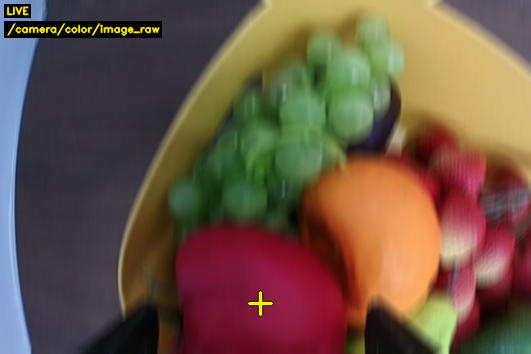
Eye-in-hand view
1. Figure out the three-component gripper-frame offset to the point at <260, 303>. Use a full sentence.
For the jaws to reach the point at <260, 303>, they need to travel 0.0 inches to the left, 0.8 inches up and 0.3 inches back.
